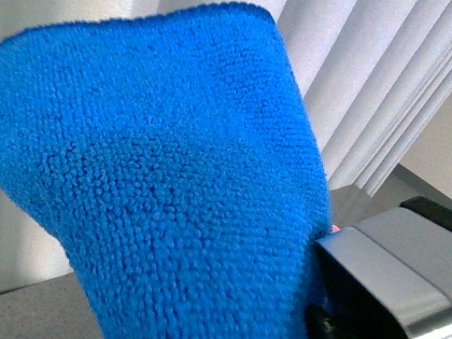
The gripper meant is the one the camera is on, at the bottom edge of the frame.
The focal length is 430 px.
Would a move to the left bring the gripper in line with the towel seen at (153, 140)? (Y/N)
Y.
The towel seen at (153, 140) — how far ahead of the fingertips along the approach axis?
Approx. 1.4 centimeters.
